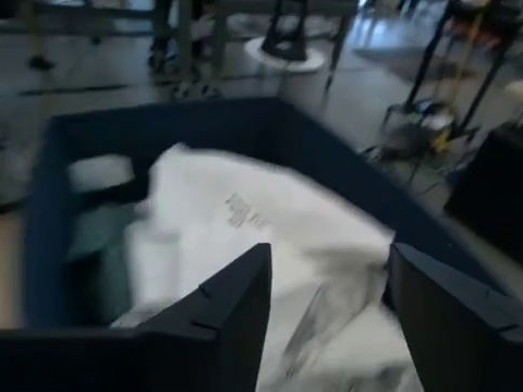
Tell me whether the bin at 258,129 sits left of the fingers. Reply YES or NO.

YES

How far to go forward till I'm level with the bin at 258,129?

0.343 meters

